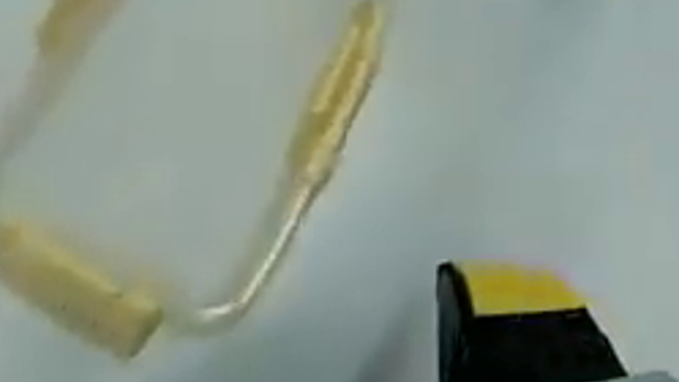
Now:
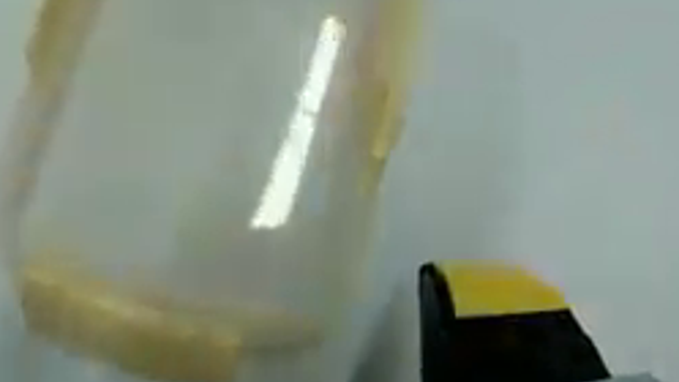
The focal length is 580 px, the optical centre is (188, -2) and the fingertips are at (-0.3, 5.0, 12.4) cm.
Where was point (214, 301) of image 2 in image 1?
[142, 270]
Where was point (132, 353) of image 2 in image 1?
[60, 299]
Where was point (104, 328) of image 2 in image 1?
[41, 271]
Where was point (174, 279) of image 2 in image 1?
[116, 246]
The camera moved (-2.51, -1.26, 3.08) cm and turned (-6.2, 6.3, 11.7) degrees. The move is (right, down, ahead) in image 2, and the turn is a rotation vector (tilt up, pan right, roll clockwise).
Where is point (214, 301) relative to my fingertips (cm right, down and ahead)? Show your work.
Same point in image 1: (142, 270)
Lens distortion: noticeable, but triangulation still works here
Corrected for the turn = (142, 270) rotated by (6.2, -6.3, -11.7) degrees = (129, 209)
Parallax in y = 209 - 301 = -92 px
Pixels from centre = 209 - (-2) = 211 px
Depth = (focal length × move down - pixels from centre × move ahead) / parallax = (580 × (-1.26) - 211 × 3.08) / (-92) = (-730.8 - 649.88) / (-92) = -1380.68 / (-92) = 15.0 cm
Right of the camera ≈ 0.7 cm
Down from the camera ≈ 8.7 cm
Offset = (right, down, depth) - fingertips = (0.7, 8.7, 15.0) - (-0.3, 5.0, 12.4) = (1.0, 3.7, 2.6) cm
Would the fingertips close on that exact spot? no
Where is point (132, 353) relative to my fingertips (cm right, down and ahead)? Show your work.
Same point in image 1: (60, 299)
Lens distortion: too large to triangulate
Depth by eye ≈ 14.3 cm
Right of the camera ≈ -1.6 cm
Down from the camera ≈ 10.1 cm
Offset = (right, down, depth) - fingertips = (-1.6, 10.1, 14.3) - (-0.3, 5.0, 12.4) = (-1.3, 5.1, 1.9) cm
Would the fingertips close on that exact spot? no
